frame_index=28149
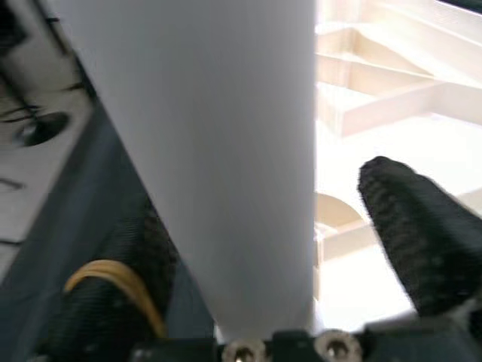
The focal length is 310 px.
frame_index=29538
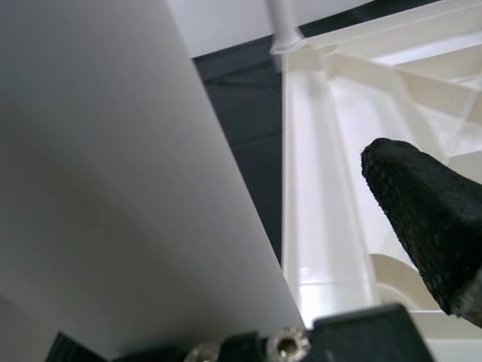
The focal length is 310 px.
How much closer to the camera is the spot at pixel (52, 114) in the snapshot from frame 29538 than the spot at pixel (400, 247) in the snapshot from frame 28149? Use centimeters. 2.2
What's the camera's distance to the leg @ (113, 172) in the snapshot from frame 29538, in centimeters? 5.5
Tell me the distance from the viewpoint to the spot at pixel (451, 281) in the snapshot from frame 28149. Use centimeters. 6.1
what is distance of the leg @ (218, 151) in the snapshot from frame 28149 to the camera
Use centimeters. 5.4
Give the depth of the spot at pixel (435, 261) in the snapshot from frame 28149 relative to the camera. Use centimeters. 6.4
